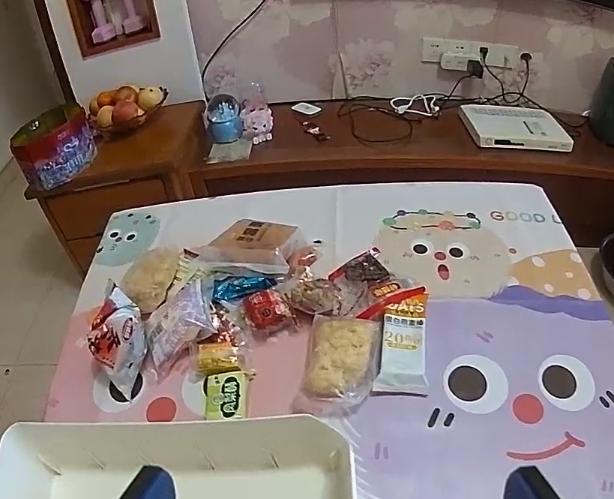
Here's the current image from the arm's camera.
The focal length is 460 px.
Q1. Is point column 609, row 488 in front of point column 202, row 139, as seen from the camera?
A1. Yes

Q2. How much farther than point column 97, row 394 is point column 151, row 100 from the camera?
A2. 0.83 m

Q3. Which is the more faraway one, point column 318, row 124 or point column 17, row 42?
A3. Point column 17, row 42

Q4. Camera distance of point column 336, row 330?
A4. 0.44 m

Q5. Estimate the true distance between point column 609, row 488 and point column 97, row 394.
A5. 0.53 m

